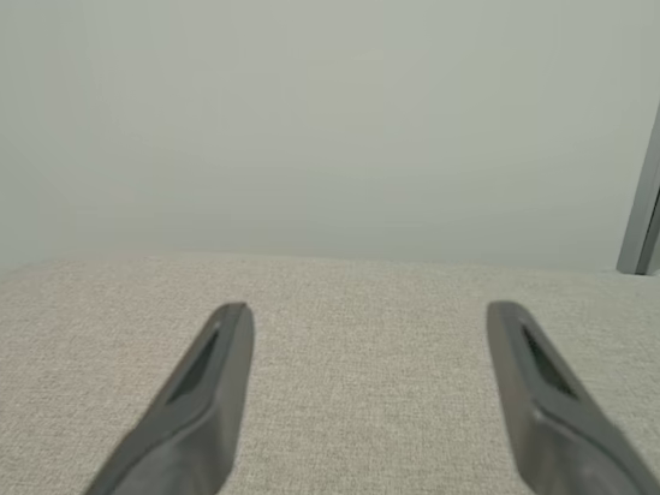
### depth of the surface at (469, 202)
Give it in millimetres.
737 mm

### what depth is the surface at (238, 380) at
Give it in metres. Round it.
0.09 m

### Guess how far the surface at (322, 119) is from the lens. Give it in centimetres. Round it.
71 cm

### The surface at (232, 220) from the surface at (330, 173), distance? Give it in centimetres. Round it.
14 cm

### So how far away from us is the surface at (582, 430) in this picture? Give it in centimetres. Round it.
7 cm

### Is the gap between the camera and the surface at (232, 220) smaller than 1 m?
yes

